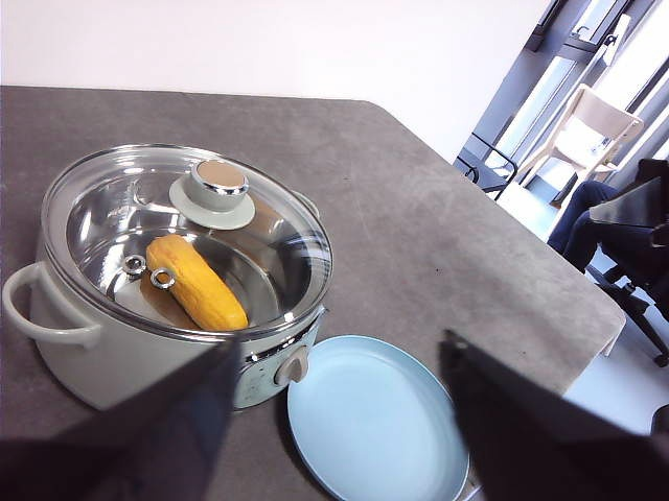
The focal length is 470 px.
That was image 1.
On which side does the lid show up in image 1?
Left.
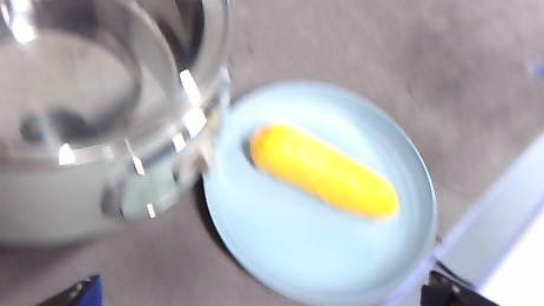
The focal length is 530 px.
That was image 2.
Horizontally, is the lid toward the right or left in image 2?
Left.
